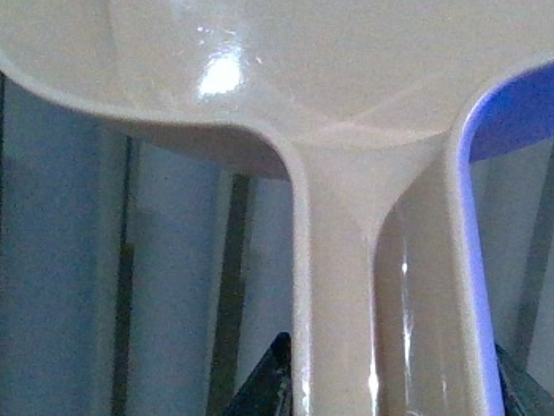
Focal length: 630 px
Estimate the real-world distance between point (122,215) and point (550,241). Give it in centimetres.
The distance is about 50.3 centimetres.
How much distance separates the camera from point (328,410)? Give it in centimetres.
It's roughly 8.4 centimetres from the lens.
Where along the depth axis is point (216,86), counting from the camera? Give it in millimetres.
Approximately 200 millimetres.
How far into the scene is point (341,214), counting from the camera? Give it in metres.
It's roughly 0.102 metres from the lens.
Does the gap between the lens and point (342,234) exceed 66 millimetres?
Yes
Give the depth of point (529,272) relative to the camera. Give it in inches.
Its depth is about 29.0 inches.
